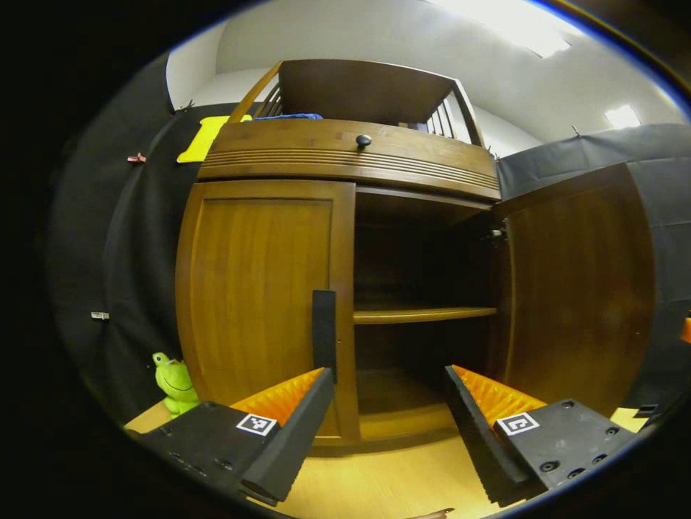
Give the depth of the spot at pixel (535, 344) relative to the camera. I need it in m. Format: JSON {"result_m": 0.254}
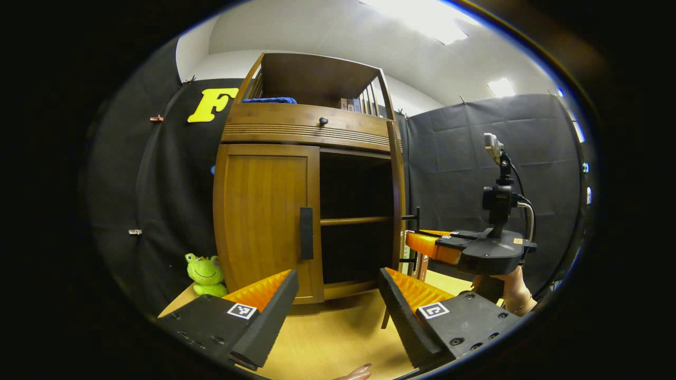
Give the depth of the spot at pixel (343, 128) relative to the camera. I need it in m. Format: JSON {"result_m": 0.487}
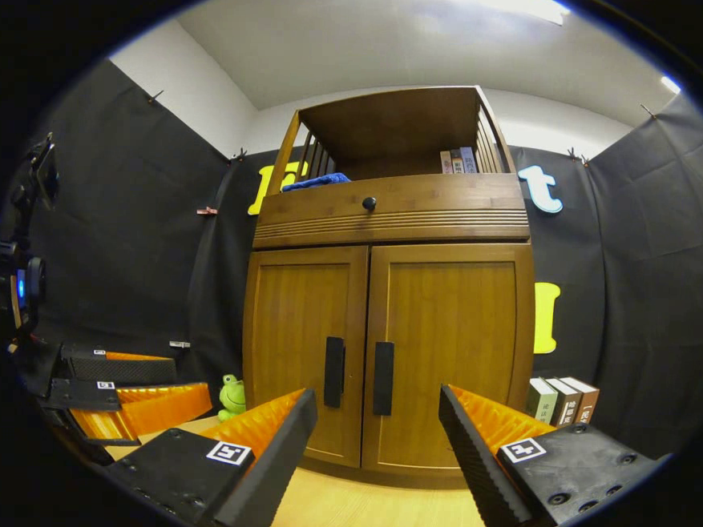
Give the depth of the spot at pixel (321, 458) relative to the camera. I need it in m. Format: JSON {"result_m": 0.401}
